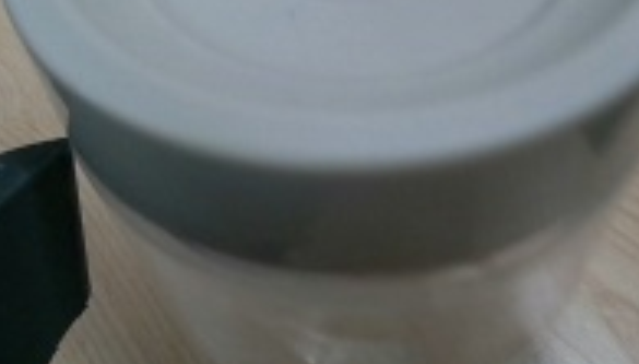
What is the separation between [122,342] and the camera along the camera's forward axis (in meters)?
0.143

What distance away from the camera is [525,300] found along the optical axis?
14.1 cm

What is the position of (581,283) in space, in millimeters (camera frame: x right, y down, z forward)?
(53, 20, 142)

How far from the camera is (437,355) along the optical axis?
13.2 cm

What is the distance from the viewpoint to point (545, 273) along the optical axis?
0.471 ft

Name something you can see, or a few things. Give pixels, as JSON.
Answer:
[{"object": "round grey lid", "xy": [365, 60]}]

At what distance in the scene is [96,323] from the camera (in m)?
0.146

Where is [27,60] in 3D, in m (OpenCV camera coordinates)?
(-0.075, -0.032, 0.186)

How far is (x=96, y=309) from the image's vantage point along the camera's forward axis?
0.147 m

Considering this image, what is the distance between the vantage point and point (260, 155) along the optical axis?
0.073 metres

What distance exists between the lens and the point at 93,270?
0.152m
